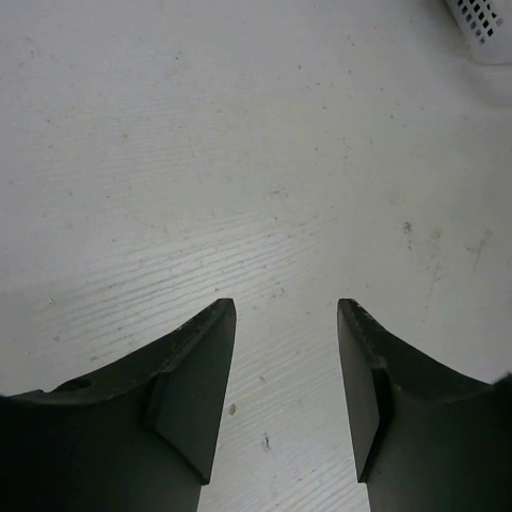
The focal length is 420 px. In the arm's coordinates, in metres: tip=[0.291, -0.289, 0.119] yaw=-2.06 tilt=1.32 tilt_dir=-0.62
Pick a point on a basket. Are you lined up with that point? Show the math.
Basket: at (505, 31)
Where the gripper would land if lowered straight down: (205, 356)
Error right in the picture ≈ 0.269 m
Error up in the picture ≈ 0.346 m
Picture right, in the arm's axes = (cos(yaw), sin(yaw)) = (cos(-2.06), sin(-2.06)) = (-0.470, -0.883)
Picture up, in the arm's axes = (-sin(yaw), cos(yaw)) = (0.883, -0.470)
Move = error right × picture right + error up × picture up = 0.269 × (-0.470, -0.883) + 0.346 × (0.883, -0.470) = (0.179, -0.400) m
Goal = tip + move = (0.291, -0.289) + (0.179, -0.400) = (0.470, -0.689) m
Distance to move = √(0.179² + (-0.400)²) = 0.438 m
Lined up (within 0.02 m)? 0.438 ≥ 0.02, so no
